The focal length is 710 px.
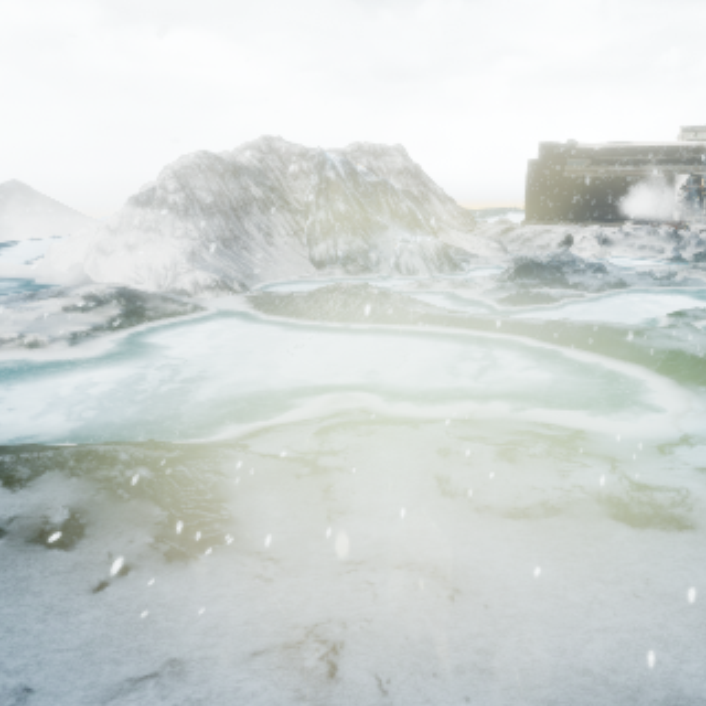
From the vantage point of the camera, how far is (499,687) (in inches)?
236

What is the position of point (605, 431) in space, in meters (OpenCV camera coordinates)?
(4.25, 1.27, 11.62)

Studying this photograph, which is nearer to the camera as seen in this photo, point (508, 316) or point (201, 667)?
point (201, 667)

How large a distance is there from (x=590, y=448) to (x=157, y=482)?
5985 millimetres

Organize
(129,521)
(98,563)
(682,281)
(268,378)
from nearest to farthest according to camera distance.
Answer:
(98,563) → (129,521) → (268,378) → (682,281)

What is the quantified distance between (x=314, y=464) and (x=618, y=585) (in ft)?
15.3

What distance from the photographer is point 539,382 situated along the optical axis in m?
15.0

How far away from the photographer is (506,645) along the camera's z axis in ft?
21.3

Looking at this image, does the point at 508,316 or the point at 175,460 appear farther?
the point at 508,316

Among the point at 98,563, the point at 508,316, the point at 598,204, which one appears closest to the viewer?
the point at 98,563

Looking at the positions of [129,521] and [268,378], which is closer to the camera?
[129,521]

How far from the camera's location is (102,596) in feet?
24.4

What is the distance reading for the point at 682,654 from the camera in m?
6.22

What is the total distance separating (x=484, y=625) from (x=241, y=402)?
8613 mm

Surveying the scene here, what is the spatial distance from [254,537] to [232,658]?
227cm

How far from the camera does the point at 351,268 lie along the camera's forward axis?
29.0m

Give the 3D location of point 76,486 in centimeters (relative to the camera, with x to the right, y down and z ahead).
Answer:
(-319, 150, 905)

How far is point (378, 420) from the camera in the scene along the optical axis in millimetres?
12284

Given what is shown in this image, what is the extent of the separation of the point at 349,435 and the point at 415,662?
16.7 feet

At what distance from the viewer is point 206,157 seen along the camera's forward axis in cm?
3075

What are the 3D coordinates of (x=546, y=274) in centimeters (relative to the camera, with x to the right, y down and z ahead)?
(706, -289, 2482)

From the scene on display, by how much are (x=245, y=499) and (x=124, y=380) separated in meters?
8.04

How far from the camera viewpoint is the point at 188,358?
1821cm
